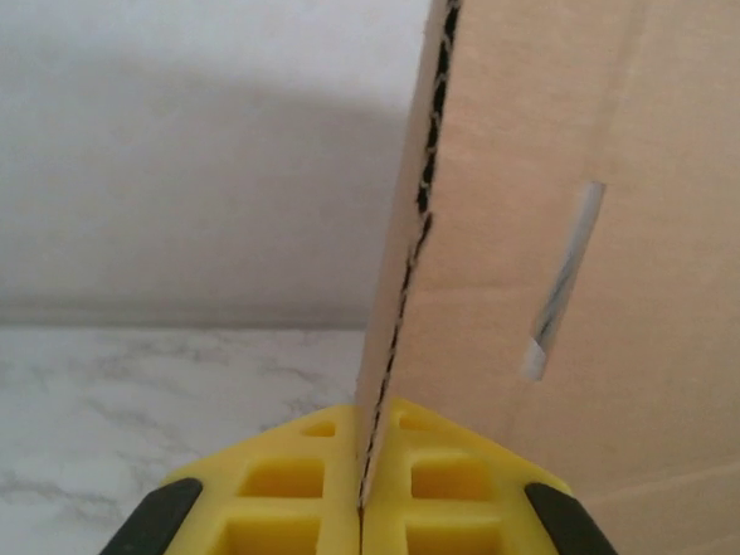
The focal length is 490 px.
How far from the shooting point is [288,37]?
1.635 ft

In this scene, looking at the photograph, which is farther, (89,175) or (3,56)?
(89,175)

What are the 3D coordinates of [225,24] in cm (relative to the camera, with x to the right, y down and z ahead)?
(-14.0, -24.6, 47.1)

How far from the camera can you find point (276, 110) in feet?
1.78

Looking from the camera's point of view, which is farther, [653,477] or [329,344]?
[329,344]

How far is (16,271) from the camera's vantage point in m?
0.57

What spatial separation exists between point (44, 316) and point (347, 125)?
17.79 inches

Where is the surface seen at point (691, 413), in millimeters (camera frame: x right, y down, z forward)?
(125, 53, 192)

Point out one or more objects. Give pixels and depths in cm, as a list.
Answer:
- paper box (585, 390): 16.4 cm

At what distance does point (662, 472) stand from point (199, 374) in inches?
21.30

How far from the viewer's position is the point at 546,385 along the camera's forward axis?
0.16 meters

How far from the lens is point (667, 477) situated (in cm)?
20.4

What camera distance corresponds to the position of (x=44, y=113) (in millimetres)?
470

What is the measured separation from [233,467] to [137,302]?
0.66 meters

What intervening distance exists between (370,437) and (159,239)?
0.60 m

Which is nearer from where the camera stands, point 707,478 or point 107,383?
point 707,478

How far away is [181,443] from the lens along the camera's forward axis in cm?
54.2

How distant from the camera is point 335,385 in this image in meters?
0.68
